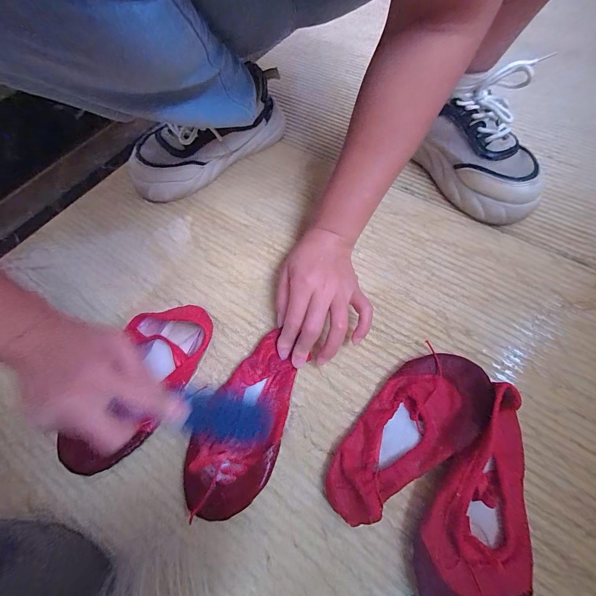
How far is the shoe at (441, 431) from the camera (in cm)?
25.6
